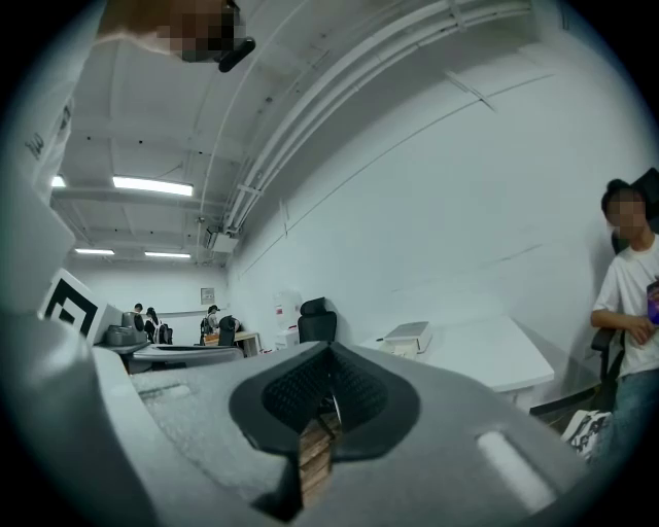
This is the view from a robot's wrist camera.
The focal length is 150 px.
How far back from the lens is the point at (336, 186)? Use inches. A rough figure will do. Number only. 59
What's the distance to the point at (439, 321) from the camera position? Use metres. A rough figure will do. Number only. 0.83
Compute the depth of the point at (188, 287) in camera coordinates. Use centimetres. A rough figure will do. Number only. 398
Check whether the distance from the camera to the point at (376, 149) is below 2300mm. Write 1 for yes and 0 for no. 1
